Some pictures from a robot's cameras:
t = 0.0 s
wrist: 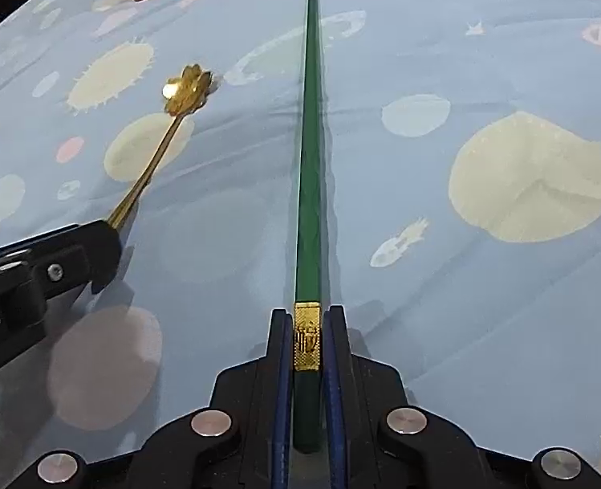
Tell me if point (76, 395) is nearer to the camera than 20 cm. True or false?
True.
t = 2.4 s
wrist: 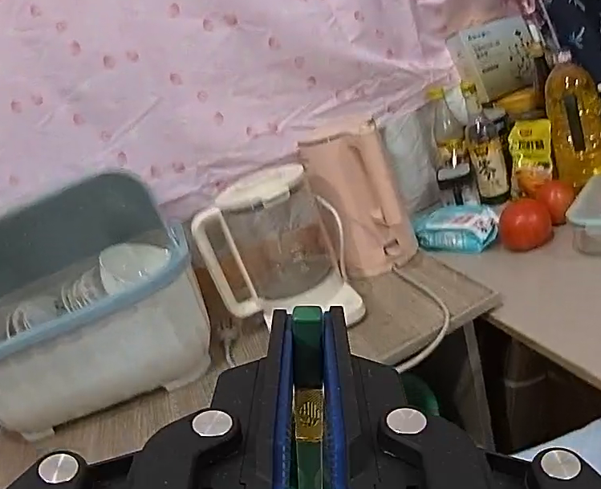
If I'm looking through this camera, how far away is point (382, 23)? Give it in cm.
93.1 cm.
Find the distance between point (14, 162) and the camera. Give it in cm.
77.4 cm.
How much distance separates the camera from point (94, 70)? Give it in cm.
77.2 cm.
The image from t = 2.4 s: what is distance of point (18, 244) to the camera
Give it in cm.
75.2 cm.
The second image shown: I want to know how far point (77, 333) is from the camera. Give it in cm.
60.4 cm.
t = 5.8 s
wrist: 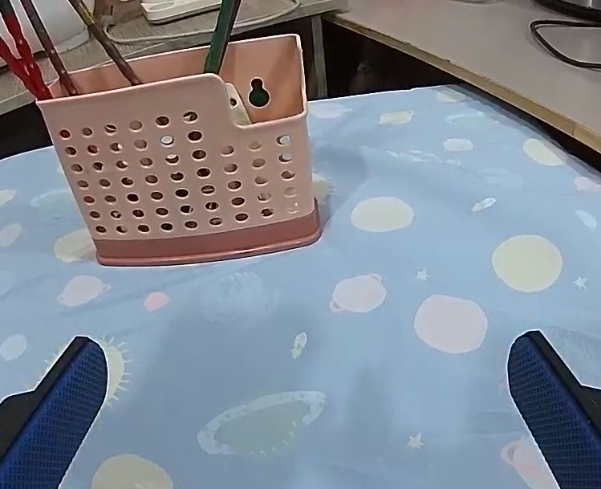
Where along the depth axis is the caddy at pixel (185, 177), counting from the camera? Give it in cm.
33.8 cm.
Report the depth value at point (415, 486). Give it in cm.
23.0 cm.
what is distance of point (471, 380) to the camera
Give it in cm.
27.4 cm.
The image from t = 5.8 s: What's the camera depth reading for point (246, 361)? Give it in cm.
30.6 cm.
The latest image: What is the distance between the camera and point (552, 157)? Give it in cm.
44.2 cm.
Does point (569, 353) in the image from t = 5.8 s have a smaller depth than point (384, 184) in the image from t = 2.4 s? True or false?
True.
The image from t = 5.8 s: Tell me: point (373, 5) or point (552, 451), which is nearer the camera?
Point (552, 451).
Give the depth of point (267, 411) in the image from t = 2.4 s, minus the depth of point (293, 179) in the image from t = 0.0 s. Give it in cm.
-8.9 cm.
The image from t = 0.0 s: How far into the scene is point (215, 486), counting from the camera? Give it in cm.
7.0 cm.
